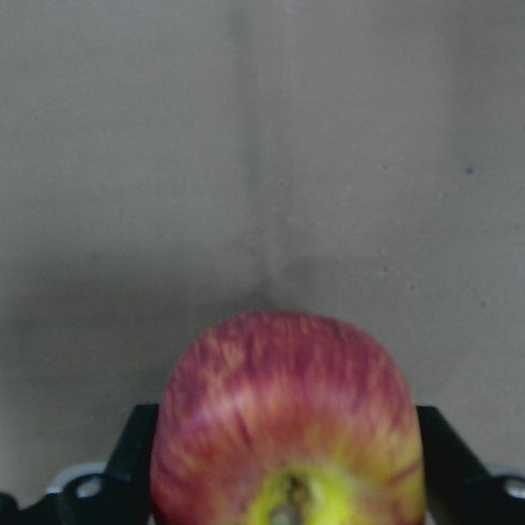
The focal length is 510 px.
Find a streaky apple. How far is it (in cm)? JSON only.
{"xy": [288, 427], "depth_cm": 10.5}
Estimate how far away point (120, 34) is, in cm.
14.1
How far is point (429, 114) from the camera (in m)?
0.14
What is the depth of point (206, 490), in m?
0.10
